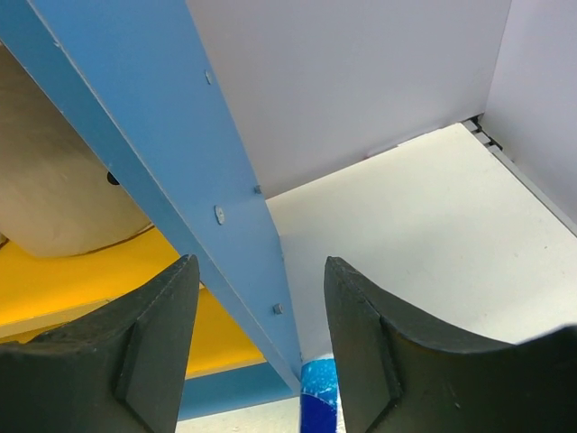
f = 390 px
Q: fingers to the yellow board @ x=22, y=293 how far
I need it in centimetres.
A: about 13.4 cm
